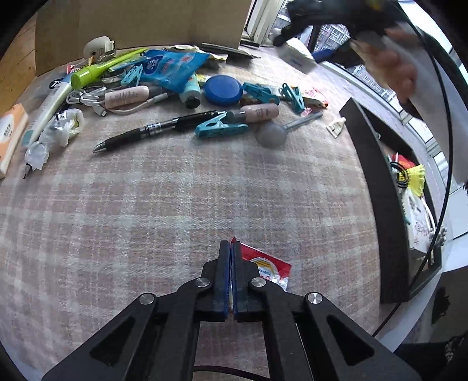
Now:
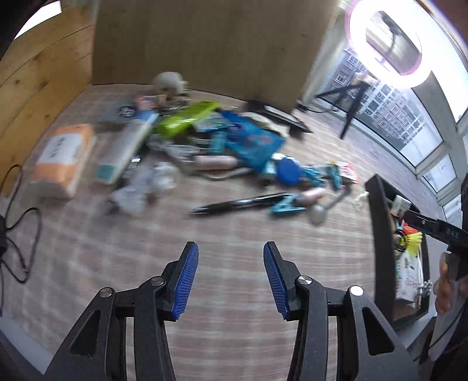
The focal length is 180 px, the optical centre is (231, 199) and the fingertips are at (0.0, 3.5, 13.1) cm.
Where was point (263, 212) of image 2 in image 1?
[185, 136]
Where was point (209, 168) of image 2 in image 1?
[120, 102]
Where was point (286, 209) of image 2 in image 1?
[217, 126]
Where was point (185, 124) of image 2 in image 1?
[97, 70]
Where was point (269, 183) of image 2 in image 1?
[195, 105]
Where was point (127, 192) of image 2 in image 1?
[33, 147]
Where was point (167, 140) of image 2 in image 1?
[83, 91]
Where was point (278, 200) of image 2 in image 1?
[205, 119]
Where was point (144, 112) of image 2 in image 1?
[67, 76]
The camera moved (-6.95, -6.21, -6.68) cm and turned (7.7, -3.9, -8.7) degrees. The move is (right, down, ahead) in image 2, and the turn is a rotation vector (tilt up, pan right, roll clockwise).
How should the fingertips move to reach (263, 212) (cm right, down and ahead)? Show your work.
Match in image 1: (185, 136)
Lens distortion: small
Without the rotation = (185, 136) rotated by (-7.7, 3.9, 8.7) degrees = (207, 158)
Parallax in x = 207 - 263 = -56 px
Pixels from centre = 207 - 231 = -24 px
Depth = (focal length · move right - pixels from centre · move ahead) / parallax = (180 · (-6.95) - (-24) · (-6.68)) / (-56) = (-1251 - 160.32) / (-56) = -1411.32 / (-56) = 25.2 cm
Right of the camera = (x - centre x) · depth / focal length = (263 - 231) · 25.2 / 180 = 4.5 cm
Down from the camera = (y - centre y) · depth / focal length = (212 - 199) · 25.2 / 180 = 1.8 cm
From the fingertips = (right, down, depth) - fingertips = (4.5, 1.8, 25.2) - (0.0, 3.5, 13.1) = (4.5, -1.7, 12.1) cm
Between the fingers? no
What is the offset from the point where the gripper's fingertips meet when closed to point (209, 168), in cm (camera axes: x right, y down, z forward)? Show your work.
Match in image 1: (120, 102)
Lens distortion: too large to triangulate
Estimated depth ≈ 23.8 cm
Right of the camera = (x - centre x) · depth / focal length = (209 - 231) · 23.8 / 180 = -2.9 cm
Down from the camera = (y - centre y) · depth / focal length = (168 - 199) · 23.8 / 180 = -4.1 cm
From the fingertips = (right, down, depth) - fingertips = (-2.9, -4.1, 23.8) - (0.0, 3.5, 13.1) = (-2.9, -7.6, 10.7) cm
Between the fingers? no
